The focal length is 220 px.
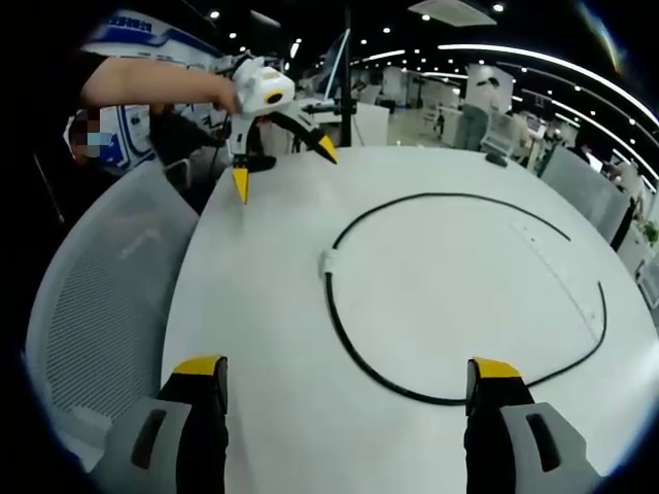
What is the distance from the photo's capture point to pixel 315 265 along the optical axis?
10.44 inches

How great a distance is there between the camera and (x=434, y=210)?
0.355 meters

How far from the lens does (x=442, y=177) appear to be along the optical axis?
0.470m

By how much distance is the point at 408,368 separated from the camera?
0.557 feet

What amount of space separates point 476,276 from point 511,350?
11.1 cm

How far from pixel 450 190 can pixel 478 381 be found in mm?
438

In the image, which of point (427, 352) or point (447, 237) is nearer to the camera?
point (427, 352)

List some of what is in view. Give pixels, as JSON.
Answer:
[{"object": "mesh chair", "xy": [108, 279]}]

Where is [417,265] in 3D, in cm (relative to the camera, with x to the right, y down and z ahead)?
(10.1, 1.2, 26.3)

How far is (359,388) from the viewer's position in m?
0.159

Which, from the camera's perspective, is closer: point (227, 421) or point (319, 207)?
point (227, 421)

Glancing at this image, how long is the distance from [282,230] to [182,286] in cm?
16.9

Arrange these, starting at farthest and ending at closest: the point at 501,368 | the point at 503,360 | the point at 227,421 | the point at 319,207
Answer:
the point at 319,207
the point at 503,360
the point at 227,421
the point at 501,368

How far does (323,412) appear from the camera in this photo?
0.473ft

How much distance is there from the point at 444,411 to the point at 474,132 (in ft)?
12.464

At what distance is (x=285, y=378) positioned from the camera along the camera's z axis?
0.166 metres

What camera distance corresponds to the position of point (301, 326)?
20.5 centimetres

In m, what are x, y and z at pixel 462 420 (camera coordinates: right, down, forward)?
(0.110, 0.144, 0.125)
